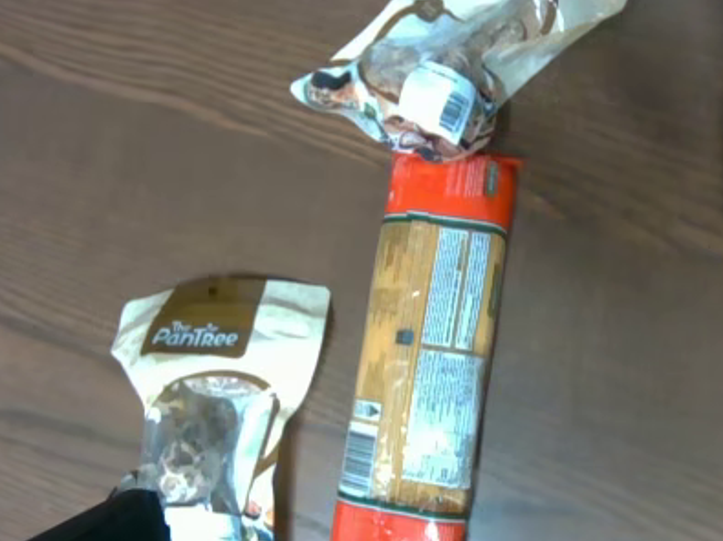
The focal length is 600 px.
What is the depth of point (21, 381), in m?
0.43
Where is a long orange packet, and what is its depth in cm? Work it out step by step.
Location: (403, 488)
Edges: (359, 369), (484, 387)
Size in the image = √((484 − 359)² + (387 − 369)²) = 126 px
True size ≈ 8.1 cm
Depth = focal length × true size / size in the image = 600 × 8.1 / 126 = 38.6 cm
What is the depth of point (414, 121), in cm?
38.1
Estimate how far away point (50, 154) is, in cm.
45.1
